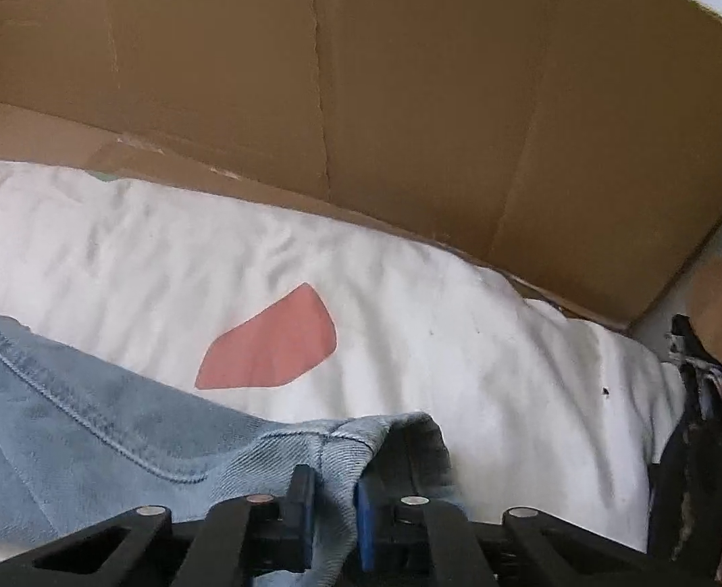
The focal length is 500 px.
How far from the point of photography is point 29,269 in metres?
0.275

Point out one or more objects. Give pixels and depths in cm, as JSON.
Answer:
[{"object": "cardboard wall", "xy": [345, 69], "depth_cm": 26.6}]

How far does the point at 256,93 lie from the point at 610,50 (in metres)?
0.219

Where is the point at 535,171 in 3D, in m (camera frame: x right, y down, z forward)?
(0.093, -0.067, 0.255)

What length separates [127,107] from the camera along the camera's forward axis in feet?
1.262

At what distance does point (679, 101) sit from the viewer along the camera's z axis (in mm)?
179

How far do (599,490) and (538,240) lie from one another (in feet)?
0.483

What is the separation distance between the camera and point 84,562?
0.067 metres

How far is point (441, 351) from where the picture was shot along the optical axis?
25.6 centimetres

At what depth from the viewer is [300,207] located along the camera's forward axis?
1.153 feet

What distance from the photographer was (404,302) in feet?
0.905

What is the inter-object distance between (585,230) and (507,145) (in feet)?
0.214

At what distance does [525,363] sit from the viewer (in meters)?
0.252

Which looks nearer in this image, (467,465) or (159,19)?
(467,465)

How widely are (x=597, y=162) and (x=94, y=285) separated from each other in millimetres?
286

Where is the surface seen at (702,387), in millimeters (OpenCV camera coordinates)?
(152, 36, 185)

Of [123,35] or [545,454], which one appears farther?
[123,35]

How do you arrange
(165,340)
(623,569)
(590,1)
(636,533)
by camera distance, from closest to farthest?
(623,569)
(590,1)
(636,533)
(165,340)
